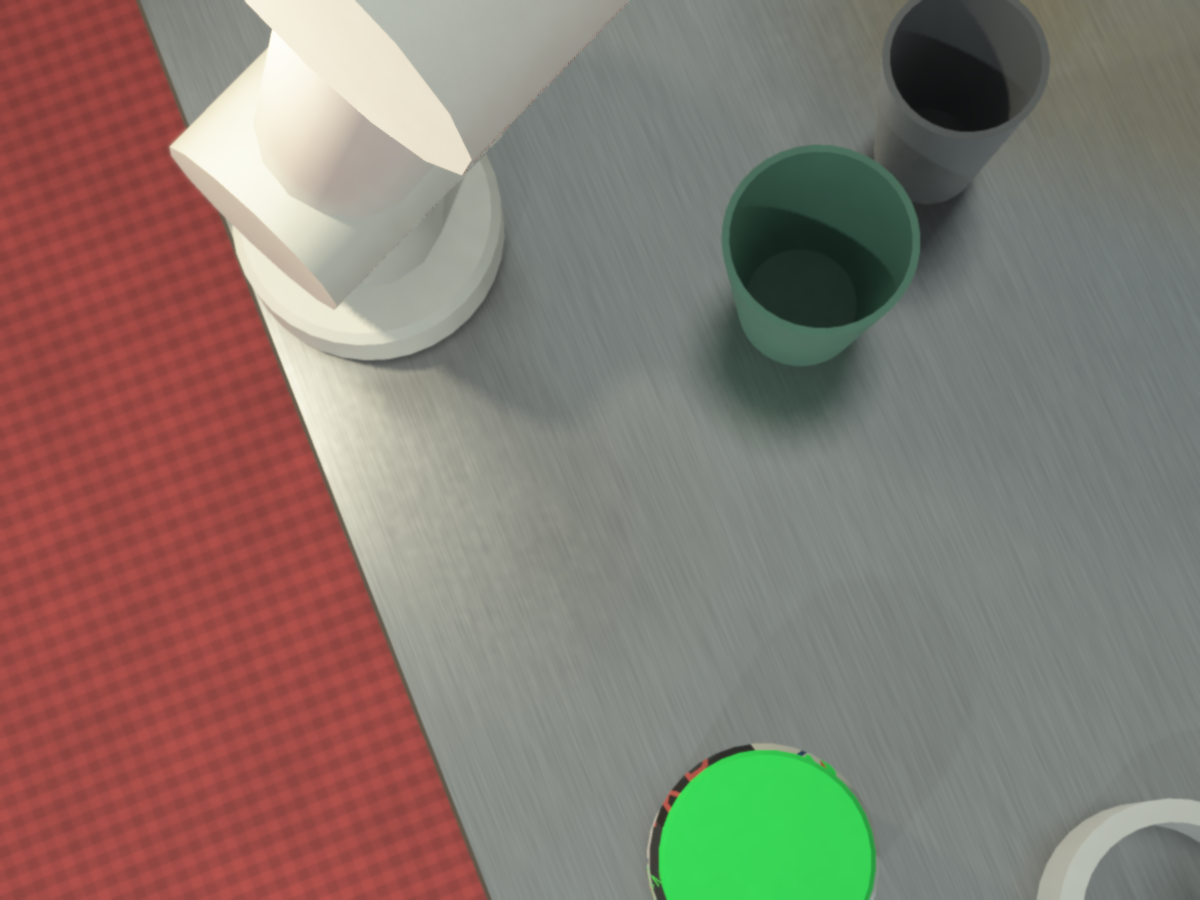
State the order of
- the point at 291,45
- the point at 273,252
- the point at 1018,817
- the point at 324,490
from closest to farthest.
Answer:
the point at 291,45 → the point at 273,252 → the point at 1018,817 → the point at 324,490

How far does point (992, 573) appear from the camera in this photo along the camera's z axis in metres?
0.921

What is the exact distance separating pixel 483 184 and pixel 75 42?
91.7cm

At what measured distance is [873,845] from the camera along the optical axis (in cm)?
78.6

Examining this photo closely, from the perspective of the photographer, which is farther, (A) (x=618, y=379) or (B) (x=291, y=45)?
(A) (x=618, y=379)

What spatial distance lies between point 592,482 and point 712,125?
17.0 centimetres

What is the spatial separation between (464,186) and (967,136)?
216mm

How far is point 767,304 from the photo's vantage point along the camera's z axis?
0.941m

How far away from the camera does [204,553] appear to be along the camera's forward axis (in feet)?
5.414

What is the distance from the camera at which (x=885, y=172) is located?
852 millimetres

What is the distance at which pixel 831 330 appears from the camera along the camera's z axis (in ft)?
2.756

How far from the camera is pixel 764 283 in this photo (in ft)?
3.094

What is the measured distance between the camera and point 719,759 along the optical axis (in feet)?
2.650

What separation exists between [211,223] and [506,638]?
2.845ft

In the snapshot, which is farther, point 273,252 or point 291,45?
point 273,252

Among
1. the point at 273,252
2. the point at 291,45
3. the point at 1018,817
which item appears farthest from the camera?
the point at 1018,817

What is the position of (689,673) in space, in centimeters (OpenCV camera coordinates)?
(3.8, 9.5, 91.4)

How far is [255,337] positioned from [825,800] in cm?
98.6

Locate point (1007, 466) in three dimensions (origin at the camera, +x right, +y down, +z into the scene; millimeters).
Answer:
(176, 7, 930)

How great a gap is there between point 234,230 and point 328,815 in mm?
783

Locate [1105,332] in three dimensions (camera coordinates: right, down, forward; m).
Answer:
(0.221, -0.051, 0.942)

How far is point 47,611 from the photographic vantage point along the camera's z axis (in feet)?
5.389
